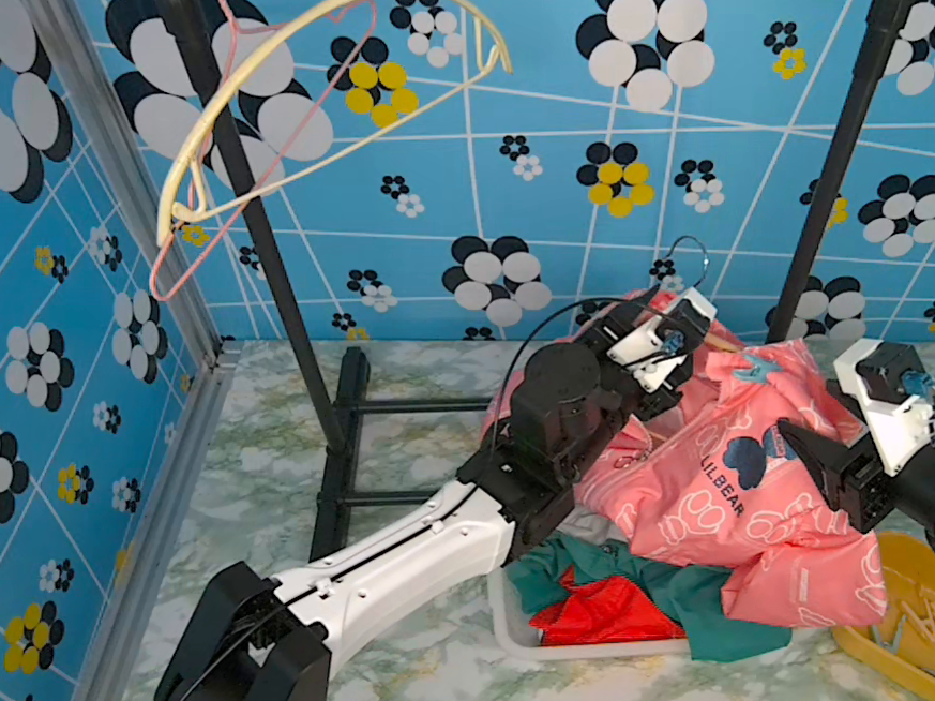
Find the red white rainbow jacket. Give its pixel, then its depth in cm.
(606, 611), 84.3 cm
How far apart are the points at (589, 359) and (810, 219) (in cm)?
35.2
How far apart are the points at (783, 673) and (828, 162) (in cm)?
55.8
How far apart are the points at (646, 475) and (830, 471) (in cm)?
23.5
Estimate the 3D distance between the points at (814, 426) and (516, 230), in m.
0.615
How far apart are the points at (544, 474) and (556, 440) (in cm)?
4.2
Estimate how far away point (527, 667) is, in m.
0.905
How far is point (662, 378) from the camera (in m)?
0.666
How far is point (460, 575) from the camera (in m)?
0.572
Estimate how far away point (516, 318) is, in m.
1.240
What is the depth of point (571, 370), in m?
0.589
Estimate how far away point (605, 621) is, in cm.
84.3
